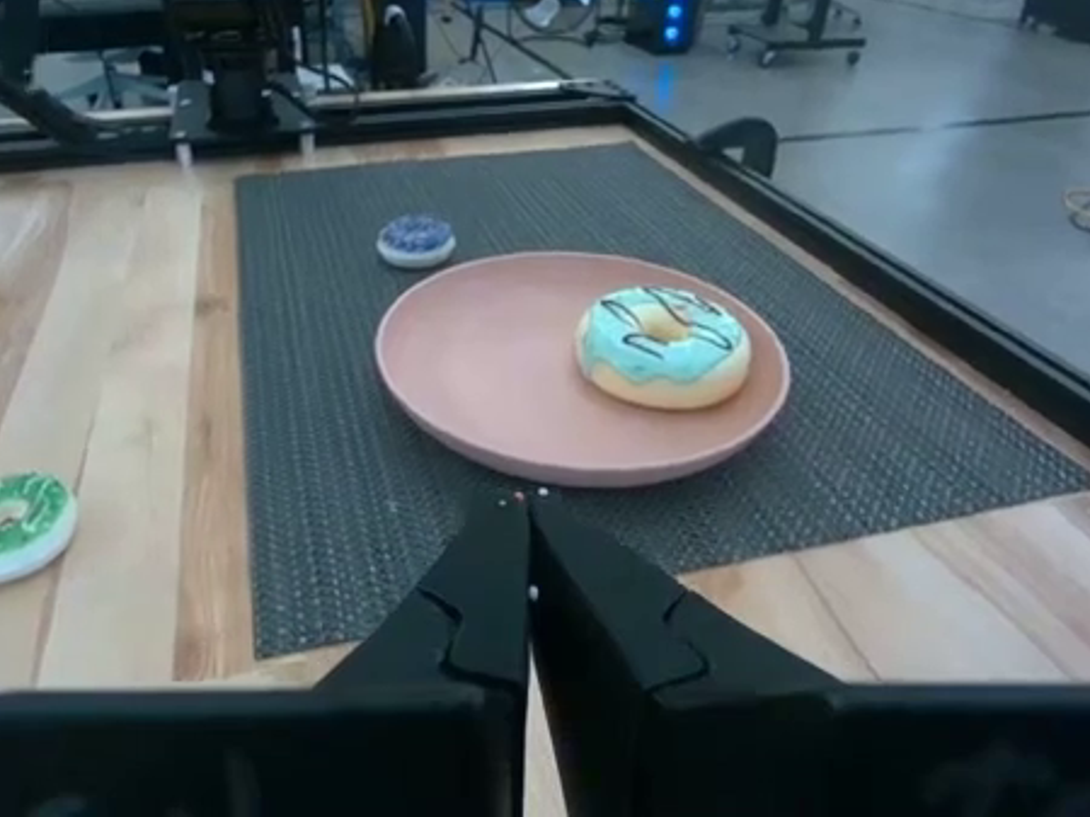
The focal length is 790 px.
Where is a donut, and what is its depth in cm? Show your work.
Location: (664, 345)
Opposite edges: (577, 347), (749, 347)
Size in pixels = 749 - 577 = 172 px
Real size ≈ 7.9 cm
Depth = focal length · real size / size in pixels = 790 · 7.9 / 172 = 36.3 cm
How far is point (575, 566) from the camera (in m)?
0.081
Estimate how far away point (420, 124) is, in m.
0.731
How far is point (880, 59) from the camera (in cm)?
392.4
